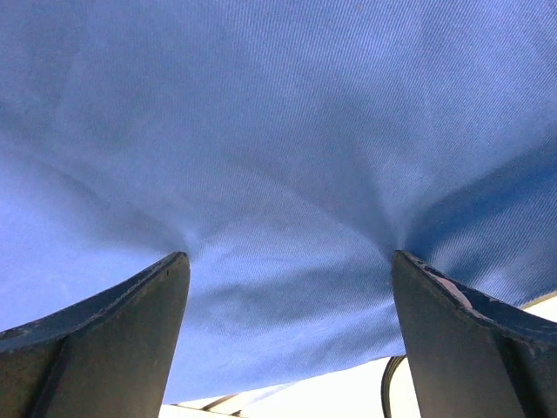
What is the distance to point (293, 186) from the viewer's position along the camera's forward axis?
13.0 centimetres

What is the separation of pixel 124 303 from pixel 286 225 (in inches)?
2.62

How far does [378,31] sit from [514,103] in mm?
48

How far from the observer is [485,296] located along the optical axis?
92mm

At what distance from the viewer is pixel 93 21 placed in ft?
0.298

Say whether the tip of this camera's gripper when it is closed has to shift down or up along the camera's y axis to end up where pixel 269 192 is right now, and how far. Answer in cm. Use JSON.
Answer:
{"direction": "up", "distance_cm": 2.5}

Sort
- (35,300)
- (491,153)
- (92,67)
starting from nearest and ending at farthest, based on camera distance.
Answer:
(92,67) → (491,153) → (35,300)

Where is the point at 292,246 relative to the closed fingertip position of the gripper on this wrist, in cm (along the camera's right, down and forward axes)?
(0.2, -0.4, 0.1)

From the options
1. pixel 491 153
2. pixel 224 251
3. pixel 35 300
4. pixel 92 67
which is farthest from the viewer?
pixel 35 300

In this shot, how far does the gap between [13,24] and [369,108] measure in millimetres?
92

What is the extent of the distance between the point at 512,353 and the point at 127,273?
0.147 m

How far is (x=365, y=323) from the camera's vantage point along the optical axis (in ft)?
0.576

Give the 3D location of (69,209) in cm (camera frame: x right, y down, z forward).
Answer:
(-7.5, 0.0, 13.8)

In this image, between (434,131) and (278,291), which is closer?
(434,131)

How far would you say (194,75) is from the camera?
10.1 centimetres

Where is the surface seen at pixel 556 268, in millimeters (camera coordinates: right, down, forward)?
(107, 23, 139)

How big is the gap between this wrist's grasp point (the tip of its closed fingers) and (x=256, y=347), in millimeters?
71

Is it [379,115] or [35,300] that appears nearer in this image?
[379,115]

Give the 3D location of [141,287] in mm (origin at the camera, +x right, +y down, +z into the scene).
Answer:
(-37, 21, 103)

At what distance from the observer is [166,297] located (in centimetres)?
12.0

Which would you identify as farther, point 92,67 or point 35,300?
point 35,300

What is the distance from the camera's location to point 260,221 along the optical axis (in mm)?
141

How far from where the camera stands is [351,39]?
93 mm

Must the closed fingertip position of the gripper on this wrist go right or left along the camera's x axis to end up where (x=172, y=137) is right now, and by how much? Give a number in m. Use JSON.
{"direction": "left", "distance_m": 0.036}

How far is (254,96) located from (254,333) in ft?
0.408

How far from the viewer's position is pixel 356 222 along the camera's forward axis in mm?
143

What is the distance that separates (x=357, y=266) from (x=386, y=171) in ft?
0.165
